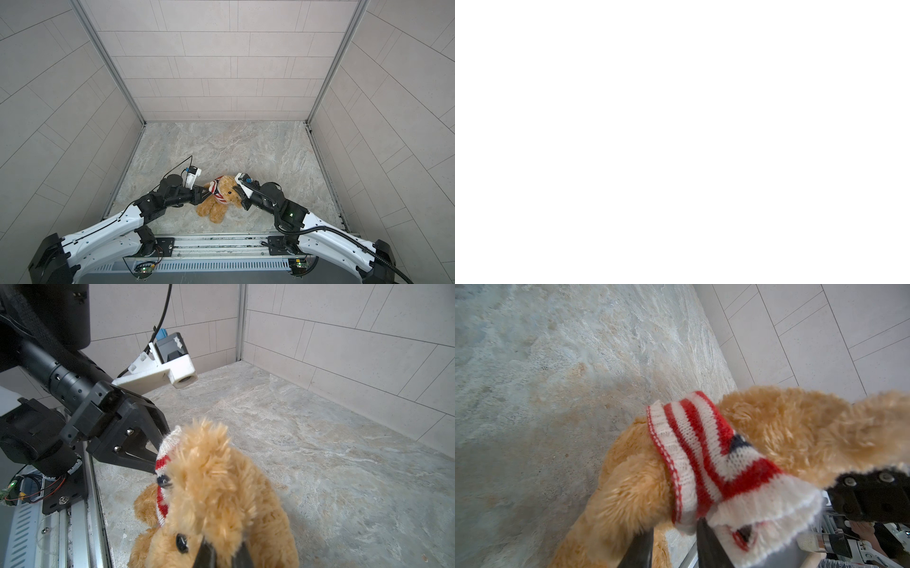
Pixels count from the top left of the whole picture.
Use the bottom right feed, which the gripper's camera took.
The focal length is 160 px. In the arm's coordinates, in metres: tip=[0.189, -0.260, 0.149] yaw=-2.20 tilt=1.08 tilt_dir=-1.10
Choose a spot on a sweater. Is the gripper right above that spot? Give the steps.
Sweater: at (696, 451)
Where the gripper would land: (673, 527)
Offset right in the image ≈ -0.008 m, ignoring height (the point only appears right of the landing spot because of the viewpoint)
Offset up in the image ≈ 0.034 m
Image right, in the arm's axes = (cos(yaw), sin(yaw)) = (cos(-2.20), sin(-2.20)) = (-0.589, -0.808)
Image up, in the arm's axes = (-sin(yaw), cos(yaw)) = (0.808, -0.589)
Move = offset right * image right + offset up * image up = -0.008 * (-0.589, -0.808) + 0.034 * (0.808, -0.589) = (0.032, -0.014) m
New position = tip + move = (0.189, -0.260) + (0.032, -0.014) = (0.221, -0.274) m
Length of the move = sqrt(0.032^2 + (-0.014)^2) = 0.035 m
Lined up (within 0.02 m)? 0.035 >= 0.02, so no
